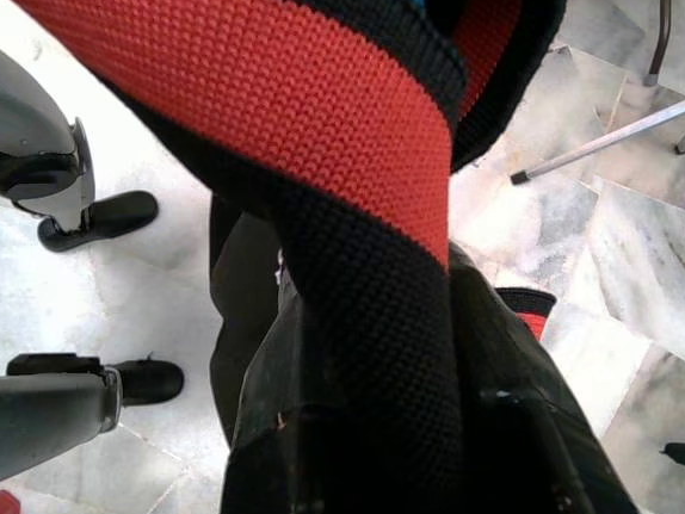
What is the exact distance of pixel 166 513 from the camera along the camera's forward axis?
75.4 cm

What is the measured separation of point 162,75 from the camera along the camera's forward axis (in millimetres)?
53

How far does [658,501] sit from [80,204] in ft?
3.70

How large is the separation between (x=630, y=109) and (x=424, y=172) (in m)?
1.28

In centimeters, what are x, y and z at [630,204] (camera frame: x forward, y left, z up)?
(105.3, -63.5, 11.6)

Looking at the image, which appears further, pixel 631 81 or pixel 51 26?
pixel 631 81

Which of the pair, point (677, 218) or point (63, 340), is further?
point (677, 218)

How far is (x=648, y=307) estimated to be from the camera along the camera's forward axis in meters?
1.01

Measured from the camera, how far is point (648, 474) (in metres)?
0.95

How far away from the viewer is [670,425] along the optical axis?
3.200ft

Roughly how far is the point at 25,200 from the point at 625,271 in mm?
1069

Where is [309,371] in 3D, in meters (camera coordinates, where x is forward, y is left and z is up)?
(0.063, 0.004, -0.015)

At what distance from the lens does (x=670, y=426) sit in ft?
3.20

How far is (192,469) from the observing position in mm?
771

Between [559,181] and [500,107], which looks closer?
[500,107]

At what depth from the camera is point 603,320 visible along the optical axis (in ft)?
3.24

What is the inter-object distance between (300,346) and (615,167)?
3.904 feet

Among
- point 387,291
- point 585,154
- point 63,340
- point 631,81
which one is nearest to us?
point 387,291

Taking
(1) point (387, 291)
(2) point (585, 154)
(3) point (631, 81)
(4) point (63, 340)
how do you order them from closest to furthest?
(1) point (387, 291), (4) point (63, 340), (2) point (585, 154), (3) point (631, 81)

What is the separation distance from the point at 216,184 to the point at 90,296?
819 mm

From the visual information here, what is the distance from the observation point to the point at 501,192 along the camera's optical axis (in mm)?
998

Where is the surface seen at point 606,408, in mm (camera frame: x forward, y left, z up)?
(957, -522, -299)

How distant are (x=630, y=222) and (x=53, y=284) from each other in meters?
1.13
